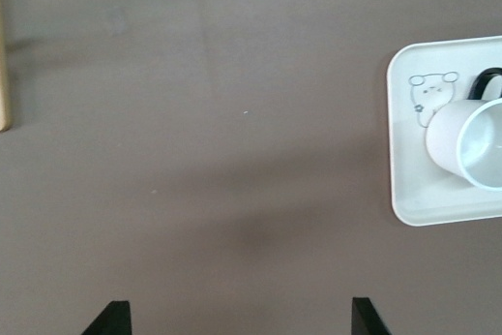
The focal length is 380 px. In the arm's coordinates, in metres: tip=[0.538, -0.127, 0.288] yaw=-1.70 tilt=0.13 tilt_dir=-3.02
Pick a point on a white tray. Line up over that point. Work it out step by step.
White tray: pixel (430, 75)
Going straight down, the gripper lands at: (250, 166)
Gap right in the image ≈ 0.216 m
Gap up in the image ≈ 0.103 m
Image right, in the arm's axes = (cos(yaw), sin(yaw)) = (cos(-1.70), sin(-1.70)) = (-0.129, -0.992)
Image up, in the arm's axes = (-sin(yaw), cos(yaw)) = (0.992, -0.129)
Move = gap right × image right + gap up × image up = 0.216 × (-0.129, -0.992) + 0.103 × (0.992, -0.129) = (0.074, -0.228) m
Target = tip + move = (0.538, -0.127) + (0.074, -0.228) = (0.612, -0.355) m
Distance to move = √(0.074² + (-0.228)²) = 0.240 m
Lined up to begin with (within 0.02 m)? 0.240 ≥ 0.02, so no
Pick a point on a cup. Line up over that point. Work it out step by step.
Cup: pixel (490, 142)
Going straight down, the gripper lands at: (250, 166)
Gap right in the image ≈ 0.299 m
Gap up in the image ≈ 0.020 m
Image right, in the arm's axes = (cos(yaw), sin(yaw)) = (cos(-1.70), sin(-1.70)) = (-0.129, -0.992)
Image up, in the arm's axes = (-sin(yaw), cos(yaw)) = (0.992, -0.129)
Move = gap right × image right + gap up × image up = 0.299 × (-0.129, -0.992) + 0.020 × (0.992, -0.129) = (-0.019, -0.299) m
Target = tip + move = (0.538, -0.127) + (-0.019, -0.299) = (0.519, -0.426) m
Distance to move = √((-0.019)² + (-0.299)²) = 0.300 m
Lined up to begin with (within 0.02 m)? 0.300 ≥ 0.02, so no
